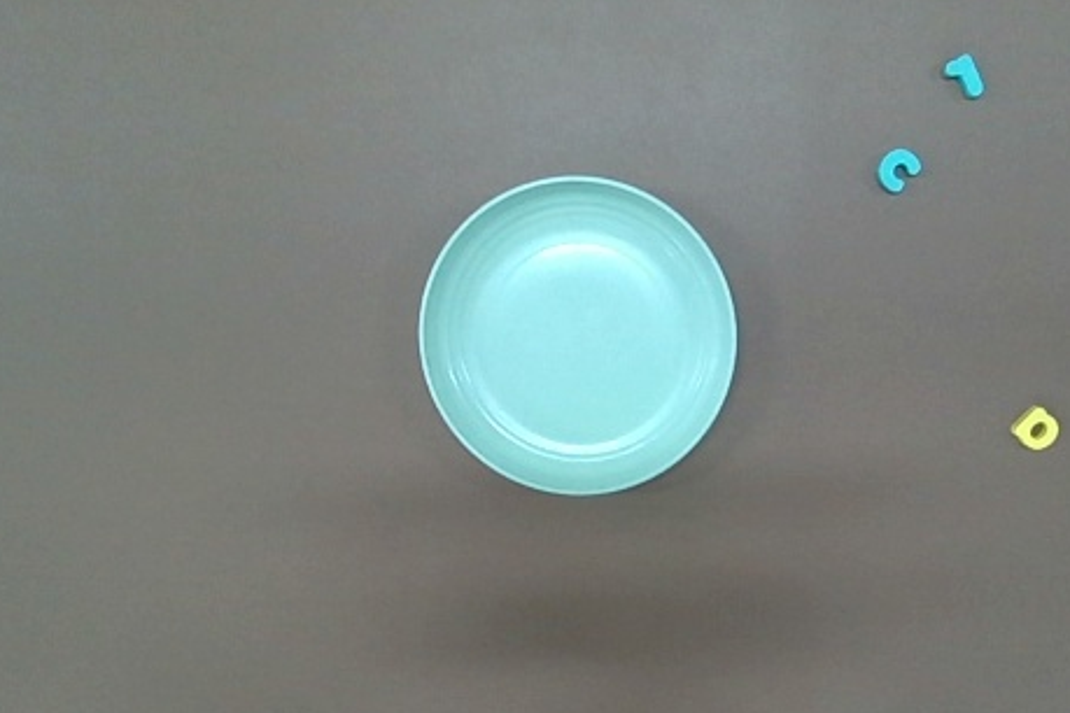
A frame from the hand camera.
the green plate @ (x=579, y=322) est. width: 19.6 centimetres
